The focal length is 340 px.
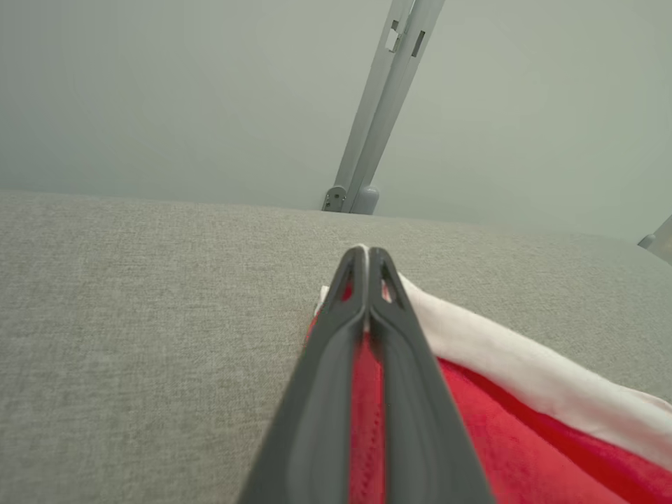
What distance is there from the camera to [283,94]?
47.2 centimetres

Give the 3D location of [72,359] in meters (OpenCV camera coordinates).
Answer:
(-0.105, 0.043, 0.138)

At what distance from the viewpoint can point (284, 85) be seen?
0.47 metres

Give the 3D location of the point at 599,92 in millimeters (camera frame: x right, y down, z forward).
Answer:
(501, -304, 606)

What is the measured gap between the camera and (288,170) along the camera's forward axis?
1.808ft

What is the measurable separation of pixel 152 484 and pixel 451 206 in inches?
27.10

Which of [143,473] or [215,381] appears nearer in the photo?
[143,473]

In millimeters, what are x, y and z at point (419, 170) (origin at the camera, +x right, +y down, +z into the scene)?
(155, -152, 626)

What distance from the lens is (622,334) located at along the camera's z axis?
0.26 metres

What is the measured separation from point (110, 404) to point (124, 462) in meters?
0.02

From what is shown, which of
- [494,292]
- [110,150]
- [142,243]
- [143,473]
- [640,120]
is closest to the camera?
[143,473]

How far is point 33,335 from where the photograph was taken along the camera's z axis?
0.14 metres

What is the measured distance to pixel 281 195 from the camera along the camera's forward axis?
0.58m

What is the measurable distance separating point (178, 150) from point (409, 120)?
35.8cm

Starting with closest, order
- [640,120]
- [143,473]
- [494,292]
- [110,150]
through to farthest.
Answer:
[143,473]
[494,292]
[110,150]
[640,120]

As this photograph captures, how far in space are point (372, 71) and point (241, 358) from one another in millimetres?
461

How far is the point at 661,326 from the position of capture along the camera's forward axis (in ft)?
0.96

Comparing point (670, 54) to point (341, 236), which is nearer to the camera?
point (341, 236)

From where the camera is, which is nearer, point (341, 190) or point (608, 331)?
point (608, 331)

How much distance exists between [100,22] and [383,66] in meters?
0.35

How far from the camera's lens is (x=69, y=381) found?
0.13 meters

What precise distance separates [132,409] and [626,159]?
1.01m

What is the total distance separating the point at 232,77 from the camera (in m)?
0.44
